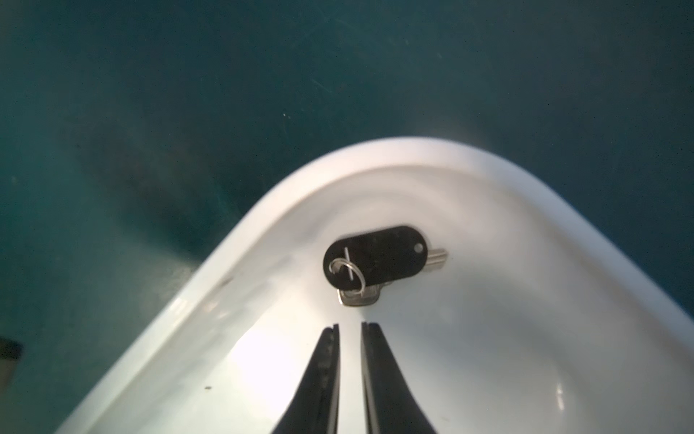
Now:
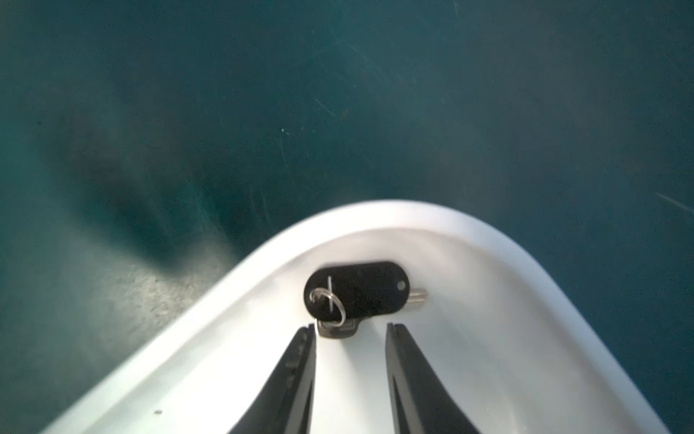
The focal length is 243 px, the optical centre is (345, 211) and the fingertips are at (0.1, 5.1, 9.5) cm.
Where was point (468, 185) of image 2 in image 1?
[477, 137]
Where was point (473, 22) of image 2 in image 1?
out of view
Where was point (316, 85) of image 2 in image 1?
[310, 65]
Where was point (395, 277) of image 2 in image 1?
[411, 240]
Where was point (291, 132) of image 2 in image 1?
[292, 115]
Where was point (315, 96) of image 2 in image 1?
[311, 76]
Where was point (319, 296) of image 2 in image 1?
[338, 266]
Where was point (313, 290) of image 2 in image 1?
[331, 261]
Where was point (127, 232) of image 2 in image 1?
[161, 230]
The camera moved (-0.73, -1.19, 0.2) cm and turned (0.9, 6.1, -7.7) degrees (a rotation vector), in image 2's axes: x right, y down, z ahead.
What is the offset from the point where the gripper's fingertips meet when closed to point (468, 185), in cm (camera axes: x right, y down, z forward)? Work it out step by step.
In image 1: (477, 137)
Lens distortion: small, but non-square pixels can throw off triangulation
Depth by eye ≈ 12.9 cm
Right of the camera = (x - centre x) * depth / focal length = (468 - 345) * 12.9 / 243 = 6.5 cm
Down from the camera = (y - centre y) * depth / focal length = (185 - 211) * 12.9 / 243 = -1.4 cm
Offset = (right, down, depth) - fingertips = (6.5, -1.4, 12.9) - (0.1, 5.1, 9.5) = (6.4, -6.5, 3.4) cm
Between the fingers? no
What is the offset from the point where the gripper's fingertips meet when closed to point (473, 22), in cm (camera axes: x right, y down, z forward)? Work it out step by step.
In image 1: out of view, so can't triangulate
Depth by eye ≈ 13.2 cm
Right of the camera ≈ 7.0 cm
Down from the camera ≈ -9.6 cm
Offset = (right, down, depth) - fingertips = (7.0, -9.6, 13.2) - (0.1, 5.1, 9.5) = (6.9, -14.7, 3.7) cm
Between the fingers? no
